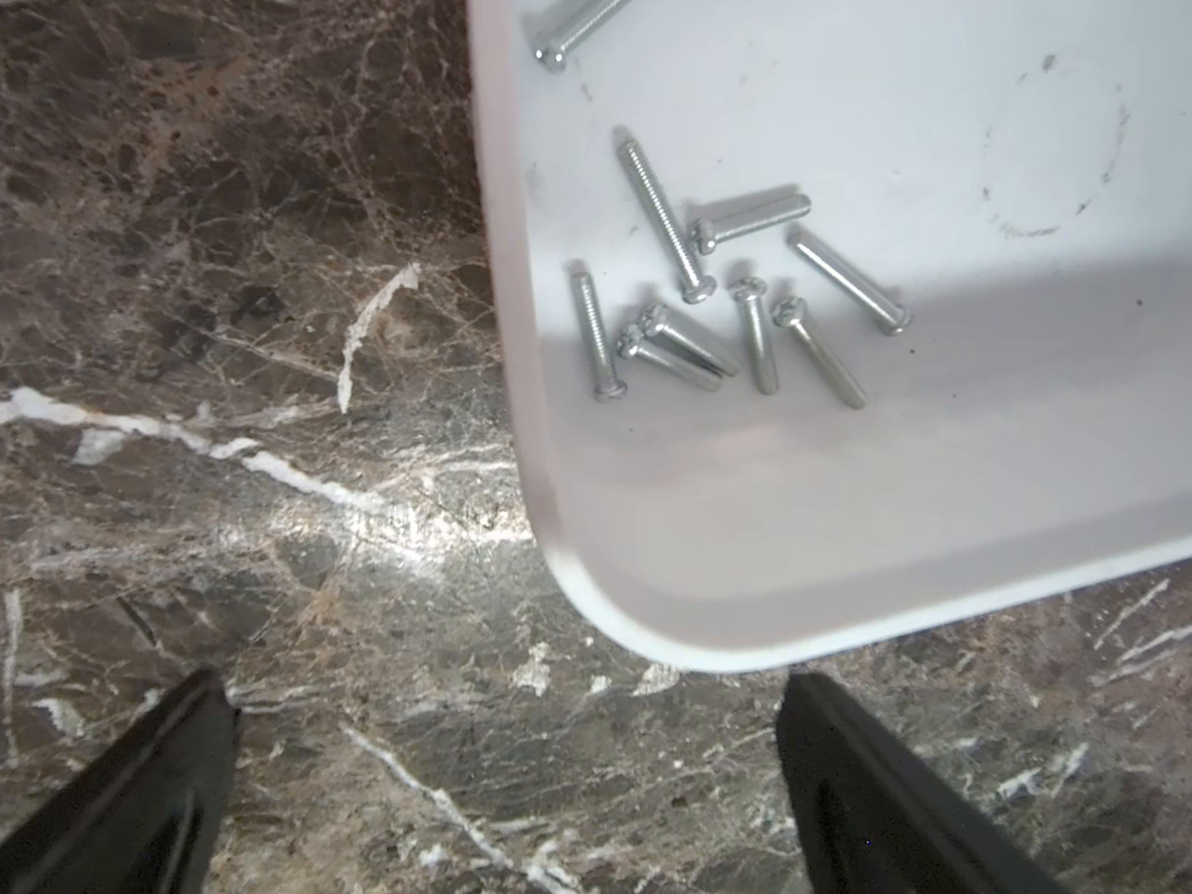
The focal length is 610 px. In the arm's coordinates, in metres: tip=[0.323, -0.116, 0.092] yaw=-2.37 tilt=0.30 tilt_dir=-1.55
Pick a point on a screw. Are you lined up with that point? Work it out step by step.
Screw: pixel (789, 314)
Where the gripper would land: (451, 489)
Offset right in the image ≈ 0.091 m
Offset up in the image ≈ 0.044 m
Image right, in the arm's axes = (cos(yaw), sin(yaw)) = (cos(-2.37), sin(-2.37)) = (-0.717, -0.697)
Image up, in the arm's axes = (-sin(yaw), cos(yaw)) = (0.697, -0.717)
Move = offset right * image right + offset up * image up = 0.091 * (-0.717, -0.697) + 0.044 * (0.697, -0.717) = (-0.035, -0.095) m
Target = tip + move = (0.323, -0.116) + (-0.035, -0.095) = (0.288, -0.211) m
Length of the move = sqrt((-0.035)^2 + (-0.095)^2) = 0.101 m
Lined up (within 0.02 m)? 0.101 >= 0.02, so no
